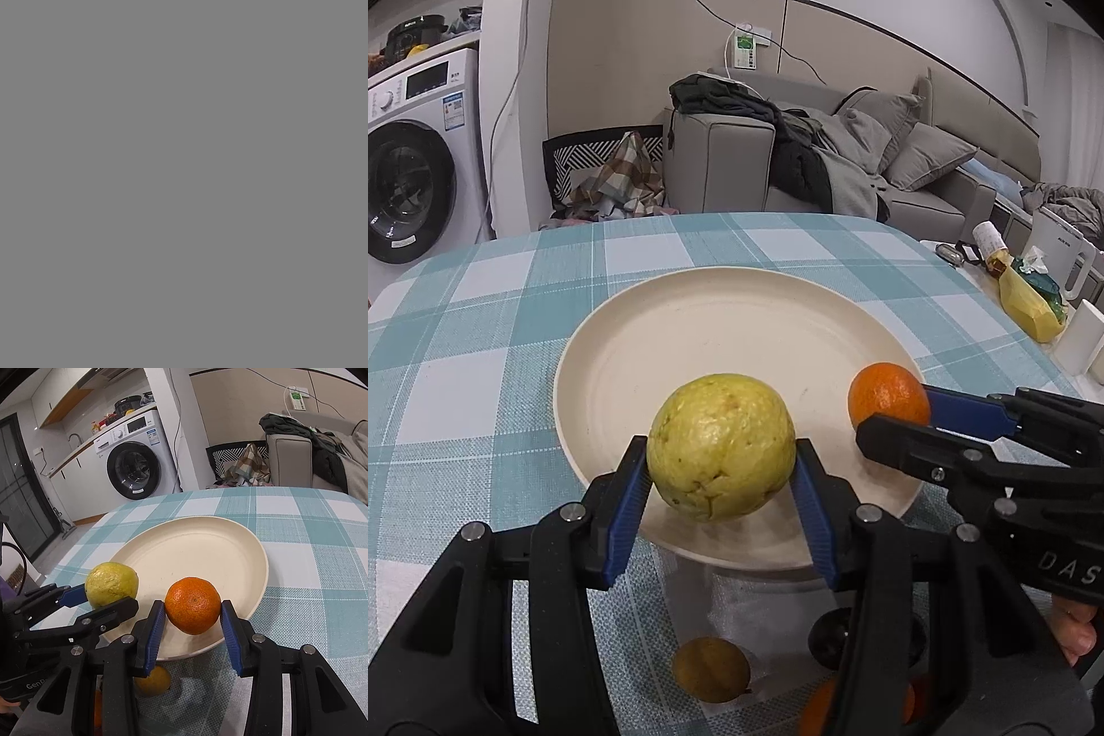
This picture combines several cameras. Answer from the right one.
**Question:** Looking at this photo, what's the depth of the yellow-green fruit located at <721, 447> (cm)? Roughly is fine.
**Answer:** 9

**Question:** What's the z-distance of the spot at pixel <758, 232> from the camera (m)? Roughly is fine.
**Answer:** 0.36

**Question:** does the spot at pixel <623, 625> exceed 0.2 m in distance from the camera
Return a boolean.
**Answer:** False

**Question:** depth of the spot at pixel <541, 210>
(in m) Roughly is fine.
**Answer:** 1.07

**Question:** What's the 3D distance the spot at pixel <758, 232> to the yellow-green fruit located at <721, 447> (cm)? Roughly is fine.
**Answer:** 32

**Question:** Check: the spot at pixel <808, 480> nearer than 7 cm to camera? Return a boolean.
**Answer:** False

